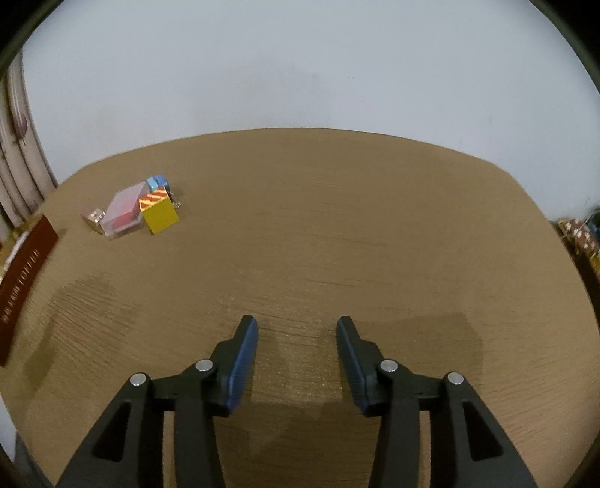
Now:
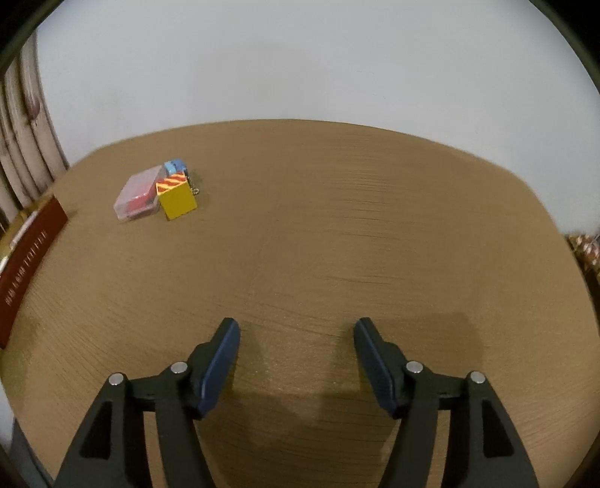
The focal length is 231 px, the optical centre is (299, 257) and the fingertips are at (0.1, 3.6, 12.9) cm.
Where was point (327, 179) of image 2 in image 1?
[309, 187]
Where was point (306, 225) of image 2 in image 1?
[291, 234]
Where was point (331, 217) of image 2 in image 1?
[315, 224]
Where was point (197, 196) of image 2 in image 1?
[178, 210]
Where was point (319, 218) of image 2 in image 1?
[303, 225]
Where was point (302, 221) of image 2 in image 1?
[287, 230]
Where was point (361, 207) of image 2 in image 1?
[343, 211]
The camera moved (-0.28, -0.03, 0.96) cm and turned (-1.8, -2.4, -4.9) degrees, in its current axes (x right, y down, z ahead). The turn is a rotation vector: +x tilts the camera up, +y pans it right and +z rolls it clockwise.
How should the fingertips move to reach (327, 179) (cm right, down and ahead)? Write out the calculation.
Match in image 1: (309, 187)
Lens distortion: small
With the camera's turn undone = (309, 187) rotated by (1.8, 2.4, 4.9) degrees = (325, 180)
Shift in x = 325 - 327 = -2 px, too small to triangulate
Depth by eye: about 23.3 cm
Right of the camera: about 3.0 cm
Down from the camera: about -8.2 cm
Offset = (right, down, depth) - fingertips = (3.0, -8.2, 23.3) - (0.1, 3.6, 12.9) = (2.9, -11.8, 10.4) cm
Between the fingers? no
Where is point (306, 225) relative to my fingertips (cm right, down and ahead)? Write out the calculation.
Match in image 1: (291, 234)
Lens distortion: small
With the camera's turn undone = (291, 234) rotated by (1.8, 2.4, 4.9) degrees = (303, 226)
Shift in x = 303 - 306 = -3 px, too small to triangulate
Depth by eye: about 18.8 cm
Right of the camera = (x - centre x) * depth / focal length = (306 - 299) * 18.8 / 231 = 0.6 cm
Down from the camera = (y - centre y) * depth / focal length = (225 - 257) * 18.8 / 231 = -2.6 cm
Offset = (right, down, depth) - fingertips = (0.6, -2.6, 18.8) - (0.1, 3.6, 12.9) = (0.5, -6.2, 5.9) cm
Between the fingers? no
